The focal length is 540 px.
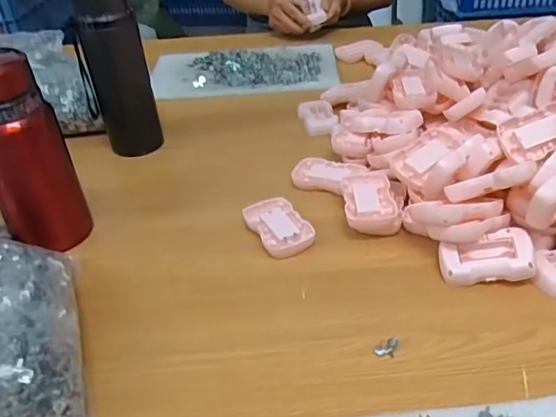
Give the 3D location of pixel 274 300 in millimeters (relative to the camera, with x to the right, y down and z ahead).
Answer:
(-3, 89, 522)

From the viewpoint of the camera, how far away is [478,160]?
0.563 meters

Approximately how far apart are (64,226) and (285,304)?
0.281 m

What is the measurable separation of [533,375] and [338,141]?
392 mm

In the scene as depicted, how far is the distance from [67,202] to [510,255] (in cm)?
47.7

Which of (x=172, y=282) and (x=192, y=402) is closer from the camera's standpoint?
(x=192, y=402)

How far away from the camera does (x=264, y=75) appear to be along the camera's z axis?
971 mm

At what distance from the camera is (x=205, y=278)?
0.555 meters

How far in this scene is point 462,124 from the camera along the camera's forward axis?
2.178ft

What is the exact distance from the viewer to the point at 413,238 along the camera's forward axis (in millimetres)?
577

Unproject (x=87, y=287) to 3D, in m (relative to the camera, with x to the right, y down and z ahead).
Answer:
(-0.187, 0.078, 0.544)

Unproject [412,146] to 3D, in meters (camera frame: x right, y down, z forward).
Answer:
(0.160, -0.073, 0.626)

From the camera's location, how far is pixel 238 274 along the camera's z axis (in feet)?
1.819

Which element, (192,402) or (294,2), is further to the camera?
(294,2)

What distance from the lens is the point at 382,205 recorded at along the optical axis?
1.910 feet

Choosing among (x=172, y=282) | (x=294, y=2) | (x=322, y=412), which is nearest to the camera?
(x=322, y=412)

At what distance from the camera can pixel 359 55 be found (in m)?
1.031

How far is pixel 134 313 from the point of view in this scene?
51.3 cm

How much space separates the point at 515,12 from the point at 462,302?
2.424 m

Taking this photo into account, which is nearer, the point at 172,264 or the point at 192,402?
the point at 192,402

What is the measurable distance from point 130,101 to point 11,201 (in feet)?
0.769

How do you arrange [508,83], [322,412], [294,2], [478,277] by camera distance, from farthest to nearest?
[294,2]
[508,83]
[478,277]
[322,412]

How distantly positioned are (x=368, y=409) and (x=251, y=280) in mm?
182
